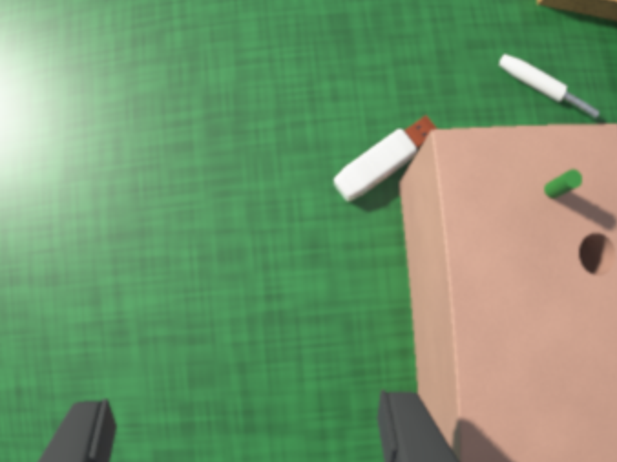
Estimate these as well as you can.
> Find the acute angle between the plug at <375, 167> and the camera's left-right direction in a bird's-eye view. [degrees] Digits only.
37
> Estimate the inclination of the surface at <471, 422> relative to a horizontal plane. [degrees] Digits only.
0
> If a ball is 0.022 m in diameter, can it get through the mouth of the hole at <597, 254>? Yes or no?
no
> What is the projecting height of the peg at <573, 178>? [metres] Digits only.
0.016
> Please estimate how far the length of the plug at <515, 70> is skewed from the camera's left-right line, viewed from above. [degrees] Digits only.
28
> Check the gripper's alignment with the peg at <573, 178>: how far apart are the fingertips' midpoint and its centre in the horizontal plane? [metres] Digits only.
0.102
